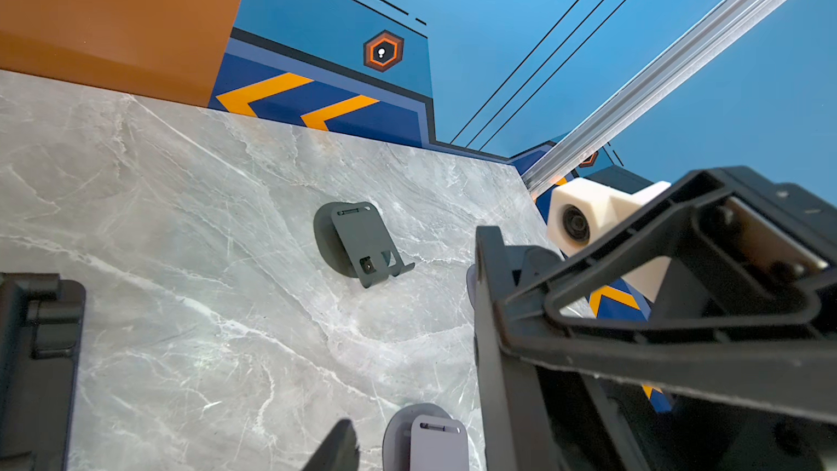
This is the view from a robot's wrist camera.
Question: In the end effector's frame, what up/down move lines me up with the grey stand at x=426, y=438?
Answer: For the arm to point straight at the grey stand at x=426, y=438, its up/down shift in the tool frame is 18.1cm down.

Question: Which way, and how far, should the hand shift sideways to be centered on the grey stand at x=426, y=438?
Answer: The left-right offset of the grey stand at x=426, y=438 with respect to the end effector is 1.8cm to the left.

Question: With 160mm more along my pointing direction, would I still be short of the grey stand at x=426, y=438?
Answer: no

